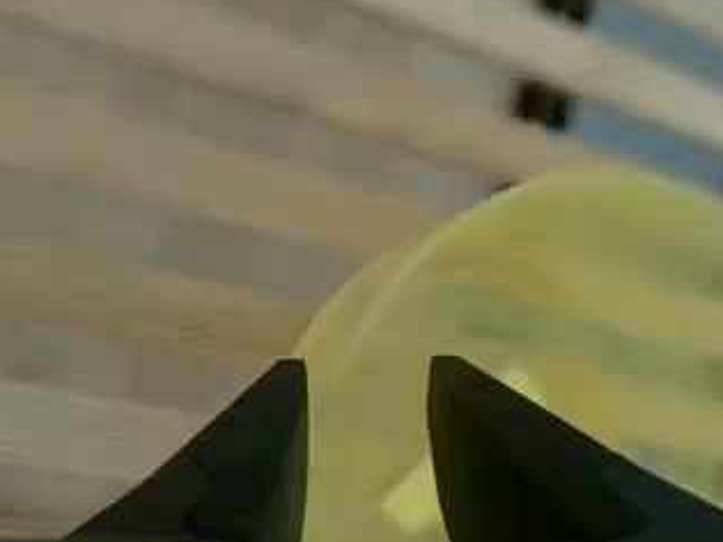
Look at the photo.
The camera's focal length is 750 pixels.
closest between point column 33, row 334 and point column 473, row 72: Point column 33, row 334.
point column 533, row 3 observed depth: 187 millimeters.
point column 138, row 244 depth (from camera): 144 millimeters.
